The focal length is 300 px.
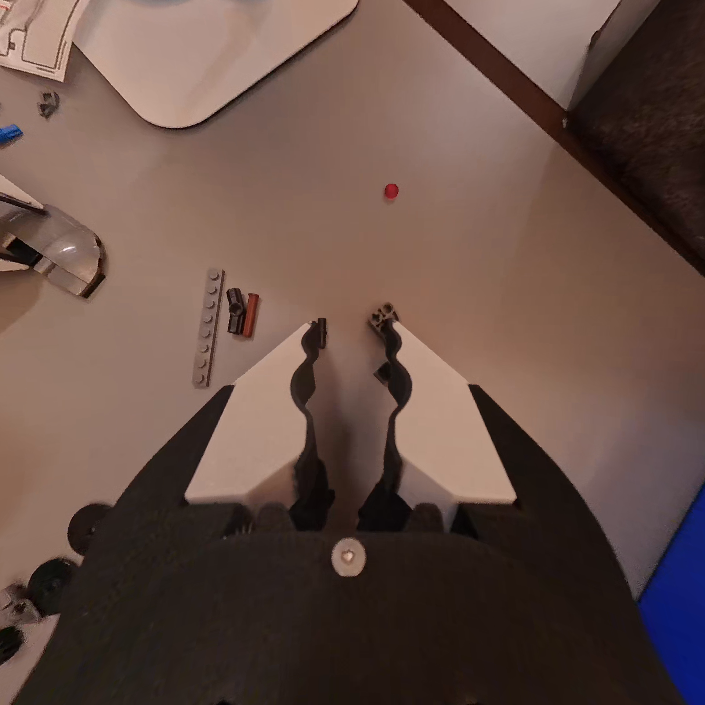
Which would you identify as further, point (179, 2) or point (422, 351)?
point (179, 2)

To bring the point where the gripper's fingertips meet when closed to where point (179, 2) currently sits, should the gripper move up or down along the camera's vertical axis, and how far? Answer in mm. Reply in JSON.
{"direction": "up", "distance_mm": 204}

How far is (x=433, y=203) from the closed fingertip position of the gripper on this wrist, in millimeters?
90

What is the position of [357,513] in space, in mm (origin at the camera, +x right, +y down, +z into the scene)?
(3, 82, 150)

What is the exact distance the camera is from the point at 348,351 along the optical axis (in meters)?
0.162

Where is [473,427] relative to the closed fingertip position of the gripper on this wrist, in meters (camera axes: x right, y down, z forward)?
(0.032, 0.035, -0.074)

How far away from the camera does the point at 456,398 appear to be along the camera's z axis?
3.48 inches

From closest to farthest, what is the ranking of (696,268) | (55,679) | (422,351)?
(55,679), (422,351), (696,268)

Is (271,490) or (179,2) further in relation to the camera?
(179,2)

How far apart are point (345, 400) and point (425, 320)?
63 mm

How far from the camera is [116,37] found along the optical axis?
18.1cm

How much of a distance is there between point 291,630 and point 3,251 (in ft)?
0.793

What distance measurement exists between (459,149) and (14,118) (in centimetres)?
26.7

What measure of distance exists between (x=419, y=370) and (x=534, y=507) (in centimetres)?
4.9

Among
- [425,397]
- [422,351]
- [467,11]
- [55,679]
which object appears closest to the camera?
[55,679]

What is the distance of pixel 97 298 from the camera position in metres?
0.163

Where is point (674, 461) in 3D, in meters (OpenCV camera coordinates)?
(0.170, 0.057, 0.156)

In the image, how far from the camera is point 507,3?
7.60 inches

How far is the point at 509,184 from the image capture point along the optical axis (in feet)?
0.579

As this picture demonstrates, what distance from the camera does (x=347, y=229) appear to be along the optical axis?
172 millimetres

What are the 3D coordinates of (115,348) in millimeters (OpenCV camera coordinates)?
(-128, -2, 160)

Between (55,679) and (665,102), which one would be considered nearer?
(55,679)

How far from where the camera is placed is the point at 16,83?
0.180m

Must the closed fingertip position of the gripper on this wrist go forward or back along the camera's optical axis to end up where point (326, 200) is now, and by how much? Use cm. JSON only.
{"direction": "forward", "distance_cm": 2.1}

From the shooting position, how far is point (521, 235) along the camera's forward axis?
173 mm

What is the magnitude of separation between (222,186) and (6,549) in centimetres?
21.7

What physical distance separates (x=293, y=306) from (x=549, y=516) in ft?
0.462
